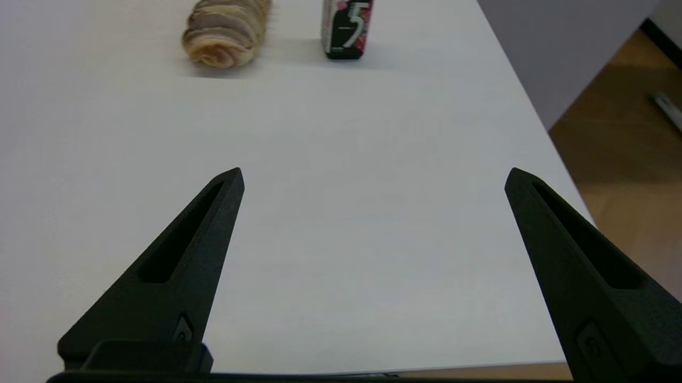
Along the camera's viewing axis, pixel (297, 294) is 0.224 m out.
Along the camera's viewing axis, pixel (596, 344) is 0.078 m out.
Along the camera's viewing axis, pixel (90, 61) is 0.324 m out.
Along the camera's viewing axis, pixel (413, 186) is 0.292 m out.
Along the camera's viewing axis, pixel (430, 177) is 0.301 m out.
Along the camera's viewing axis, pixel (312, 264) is 0.238 m out.
